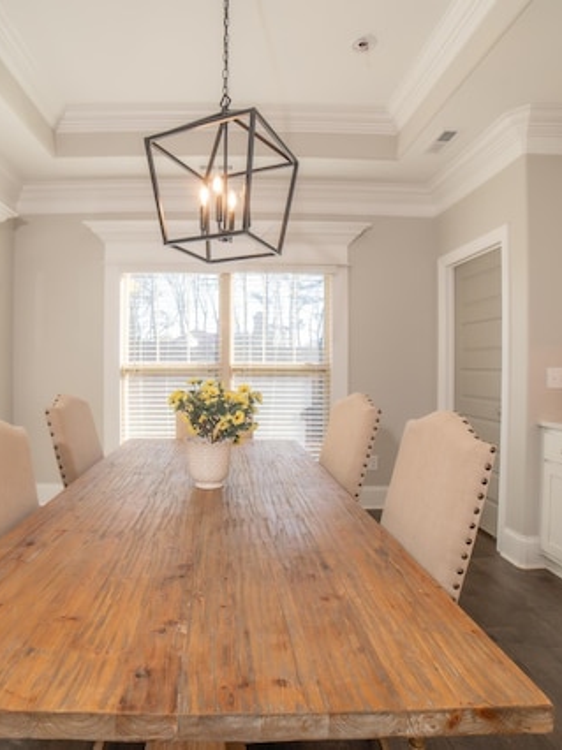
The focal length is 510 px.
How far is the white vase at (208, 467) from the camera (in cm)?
179.8
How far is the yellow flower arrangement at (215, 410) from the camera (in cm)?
178.1
